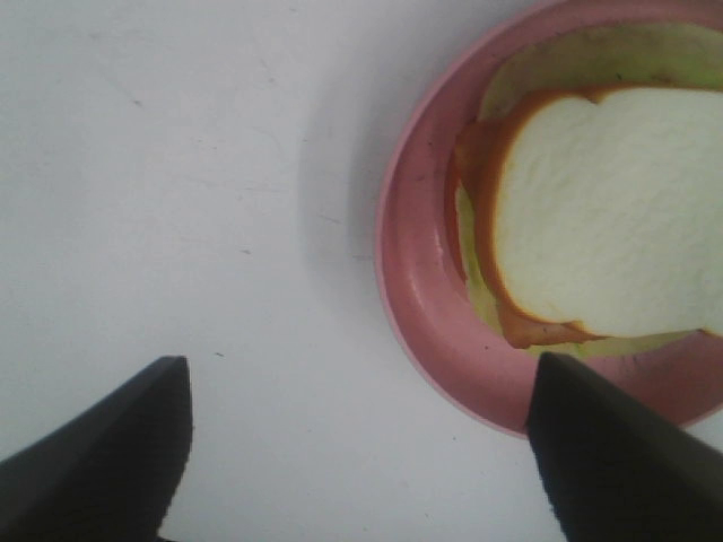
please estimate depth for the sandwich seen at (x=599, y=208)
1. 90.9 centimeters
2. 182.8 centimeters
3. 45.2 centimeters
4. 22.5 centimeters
4
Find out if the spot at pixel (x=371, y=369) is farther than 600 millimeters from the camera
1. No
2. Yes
1
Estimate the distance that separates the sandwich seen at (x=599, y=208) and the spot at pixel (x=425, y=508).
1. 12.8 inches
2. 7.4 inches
2
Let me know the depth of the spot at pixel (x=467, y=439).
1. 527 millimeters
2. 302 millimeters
2
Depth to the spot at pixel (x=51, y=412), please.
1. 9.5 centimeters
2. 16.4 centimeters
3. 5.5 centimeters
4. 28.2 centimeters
4
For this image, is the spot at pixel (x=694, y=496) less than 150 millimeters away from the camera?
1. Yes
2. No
1
